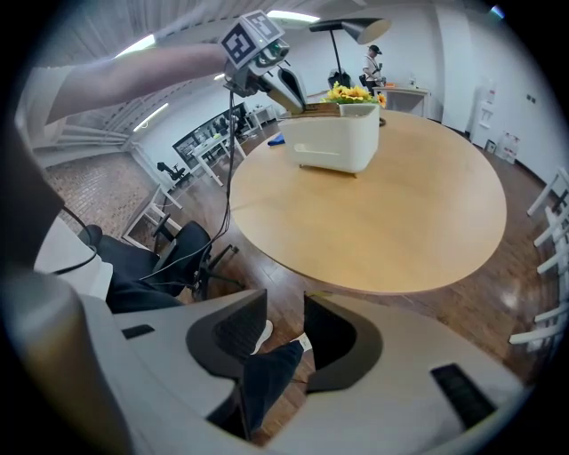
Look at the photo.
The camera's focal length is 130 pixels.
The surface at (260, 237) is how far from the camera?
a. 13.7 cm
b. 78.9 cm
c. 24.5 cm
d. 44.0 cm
c.
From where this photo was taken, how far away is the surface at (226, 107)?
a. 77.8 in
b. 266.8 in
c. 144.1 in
c.
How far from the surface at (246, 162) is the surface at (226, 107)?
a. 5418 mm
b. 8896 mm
a.
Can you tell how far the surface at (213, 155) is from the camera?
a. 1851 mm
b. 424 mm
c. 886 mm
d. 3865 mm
d.
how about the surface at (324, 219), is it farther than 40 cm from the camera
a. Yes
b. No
b.
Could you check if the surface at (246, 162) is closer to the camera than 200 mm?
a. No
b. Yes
a.
